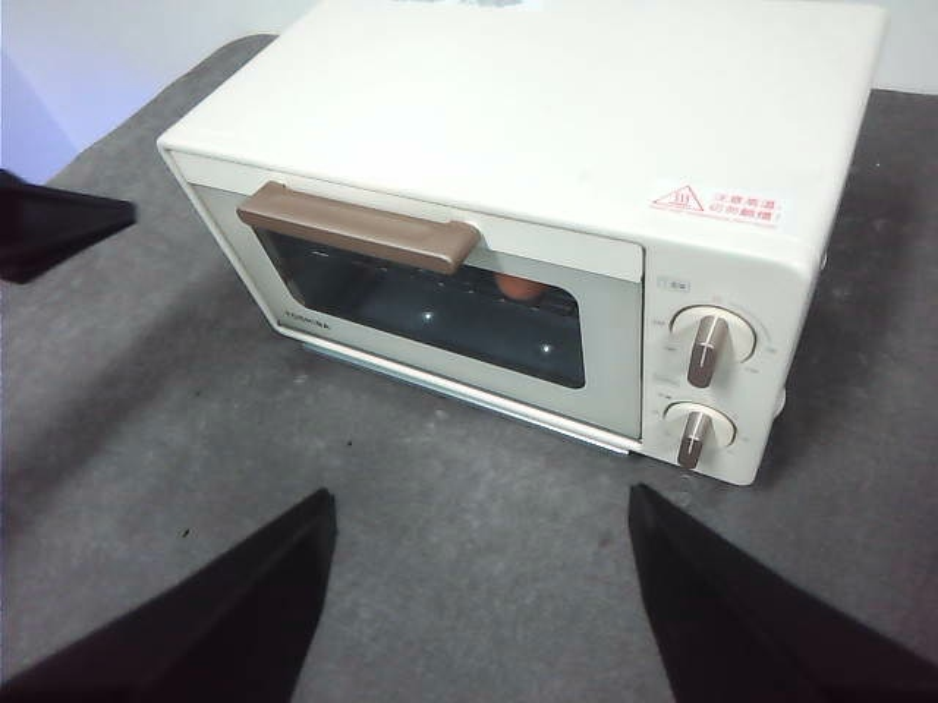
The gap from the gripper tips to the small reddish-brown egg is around 9.7 in.
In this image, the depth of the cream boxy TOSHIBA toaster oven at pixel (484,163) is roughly 12.5 in.
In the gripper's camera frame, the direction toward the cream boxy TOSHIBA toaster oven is up.
